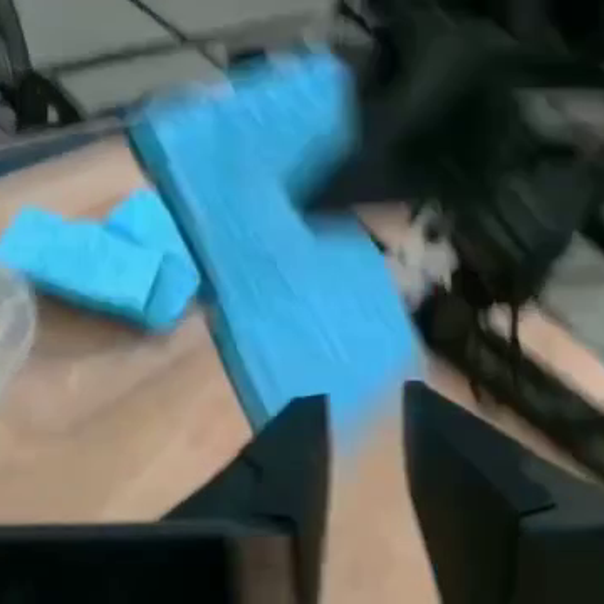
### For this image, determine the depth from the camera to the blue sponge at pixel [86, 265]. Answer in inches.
Somewhere near 14.8 in.

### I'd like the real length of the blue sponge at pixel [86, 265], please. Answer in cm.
I'd put the blue sponge at pixel [86, 265] at 10.2 cm.

